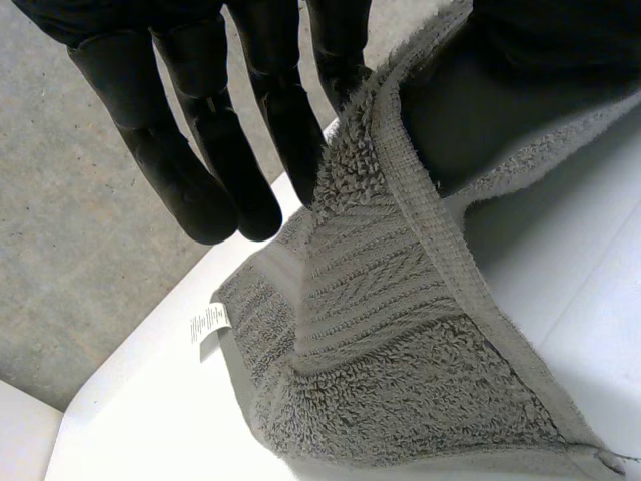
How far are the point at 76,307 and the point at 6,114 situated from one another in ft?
0.89

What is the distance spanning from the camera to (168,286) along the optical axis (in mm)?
619

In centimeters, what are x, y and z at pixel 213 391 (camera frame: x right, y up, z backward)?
(-8.7, -11.9, -31.5)

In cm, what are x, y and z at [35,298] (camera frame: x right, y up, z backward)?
(-40.1, -7.6, -54.6)

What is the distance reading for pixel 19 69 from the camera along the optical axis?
50.0 centimetres

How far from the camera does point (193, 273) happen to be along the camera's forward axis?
606 millimetres

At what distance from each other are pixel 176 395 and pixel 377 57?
2.102 ft

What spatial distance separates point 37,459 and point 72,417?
2.61 inches

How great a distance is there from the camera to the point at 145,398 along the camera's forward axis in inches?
15.61

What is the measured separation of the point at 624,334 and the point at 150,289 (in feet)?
1.96

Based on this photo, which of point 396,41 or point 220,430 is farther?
point 396,41

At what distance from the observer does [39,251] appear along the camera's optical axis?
540 mm

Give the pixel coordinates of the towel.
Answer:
(402, 331)

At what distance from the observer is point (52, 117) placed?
522mm

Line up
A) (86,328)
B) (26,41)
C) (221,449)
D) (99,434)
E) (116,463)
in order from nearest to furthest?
(221,449), (116,463), (99,434), (26,41), (86,328)

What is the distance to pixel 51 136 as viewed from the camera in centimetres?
52.5

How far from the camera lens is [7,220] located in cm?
51.9
